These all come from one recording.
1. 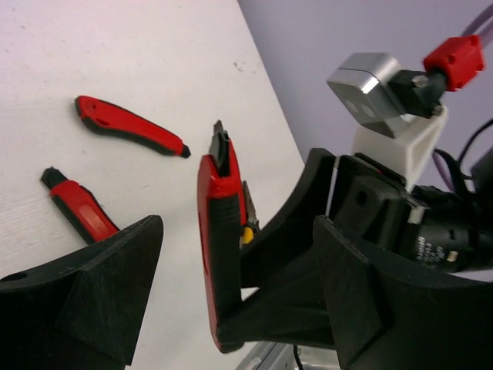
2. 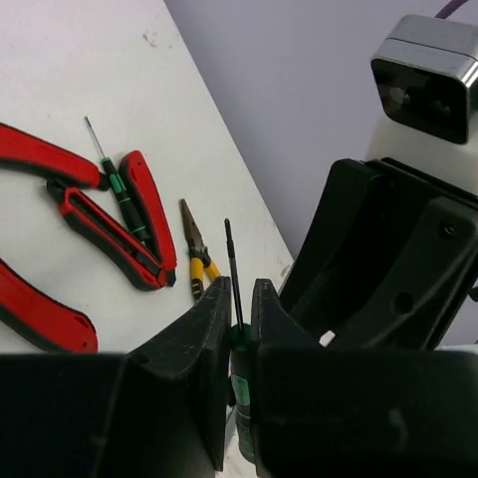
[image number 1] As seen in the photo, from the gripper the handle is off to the left.
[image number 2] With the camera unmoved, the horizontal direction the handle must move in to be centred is right.
